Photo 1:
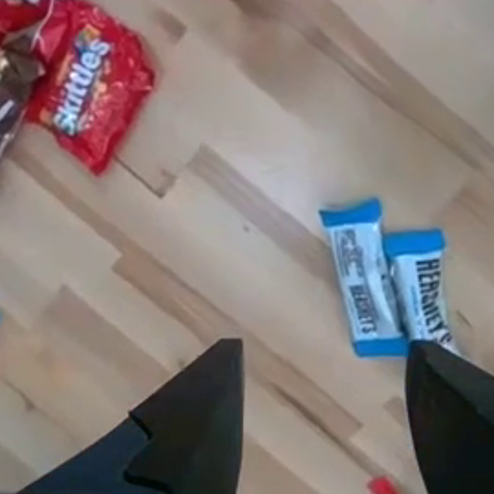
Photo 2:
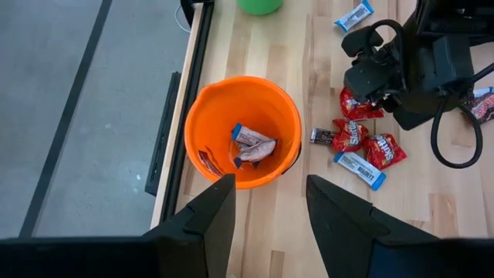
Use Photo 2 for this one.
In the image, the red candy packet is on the right.
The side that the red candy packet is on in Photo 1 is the left.
